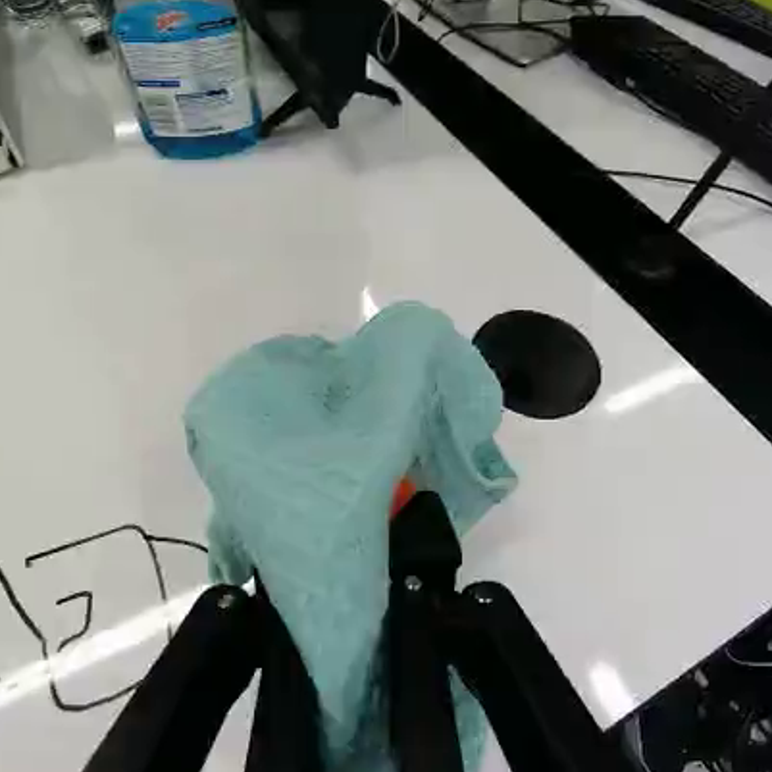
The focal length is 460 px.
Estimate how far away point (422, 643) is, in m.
0.111
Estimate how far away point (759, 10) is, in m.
0.554
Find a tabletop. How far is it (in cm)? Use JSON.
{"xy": [110, 345], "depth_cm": 32.4}
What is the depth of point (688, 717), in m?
0.743
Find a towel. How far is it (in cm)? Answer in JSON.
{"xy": [328, 449], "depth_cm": 13.6}
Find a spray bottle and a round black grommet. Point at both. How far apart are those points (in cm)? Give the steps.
Spray bottle: pixel (187, 56), depth ≈ 36.2 cm
Round black grommet: pixel (540, 364), depth ≈ 31.8 cm
Difference across the image ≈ 36.1 cm
Depth difference = 36.2 - 31.8 = 4.4 cm
Distance = √(difference across the image² + depth difference²) = √(36.1² + 4.4²) = 36.4 cm
